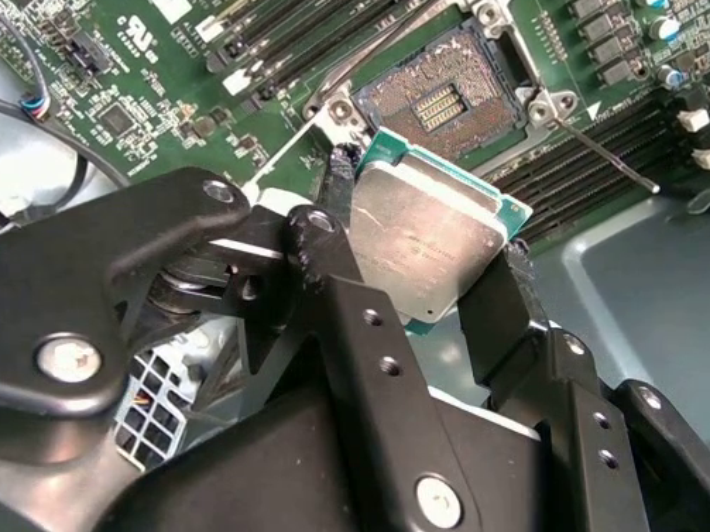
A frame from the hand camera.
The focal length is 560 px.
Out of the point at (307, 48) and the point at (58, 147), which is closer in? the point at (307, 48)
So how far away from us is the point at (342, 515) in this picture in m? 0.066 m
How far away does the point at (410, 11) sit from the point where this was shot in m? 0.218 m
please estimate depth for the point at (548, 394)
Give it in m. 0.102 m
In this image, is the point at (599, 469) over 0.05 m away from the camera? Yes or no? yes
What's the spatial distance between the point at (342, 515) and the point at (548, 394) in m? 0.052 m
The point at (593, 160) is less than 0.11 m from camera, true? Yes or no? no
